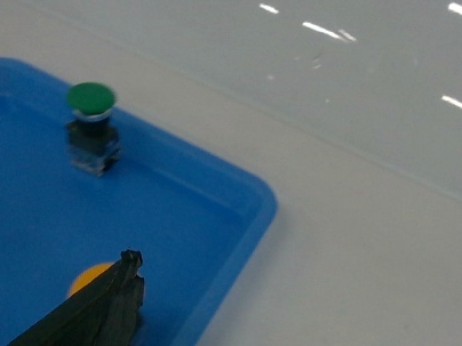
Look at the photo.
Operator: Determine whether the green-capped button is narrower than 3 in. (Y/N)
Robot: Y.
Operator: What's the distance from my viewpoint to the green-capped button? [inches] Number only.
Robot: 14.3
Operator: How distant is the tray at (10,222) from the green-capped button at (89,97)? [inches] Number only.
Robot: 4.5
